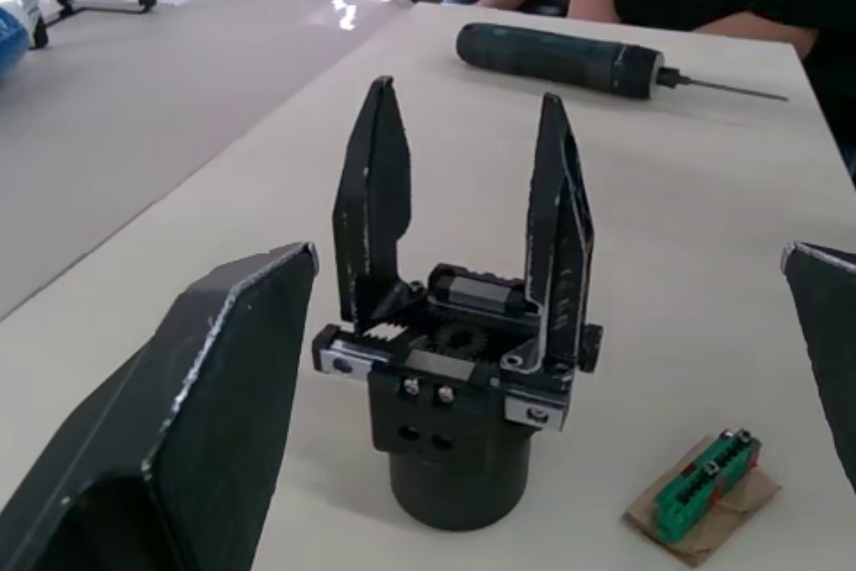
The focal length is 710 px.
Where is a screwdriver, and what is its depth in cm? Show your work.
Position in the image: (601, 65)
Opposite edges: (456, 42), (785, 97)
Size in the image = √((785 - 456)² + (97 - 42)²) = 334 px
Actual size ≈ 27.5 cm
Distance = focal length · actual size / size in the image = 710 · 27.5 / 334 = 58.5 cm
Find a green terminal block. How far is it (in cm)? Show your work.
Position in the image: (730, 457)
Opposite edges: (688, 468), (718, 498)
Size in the image = √((718 - 688)² + (498 - 468)²) = 42 px
Actual size ≈ 1.4 cm
Distance = focal length · actual size / size in the image = 710 · 1.4 / 42 = 23.7 cm
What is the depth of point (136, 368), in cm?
6.7
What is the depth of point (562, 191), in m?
0.175
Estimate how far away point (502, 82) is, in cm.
58.1
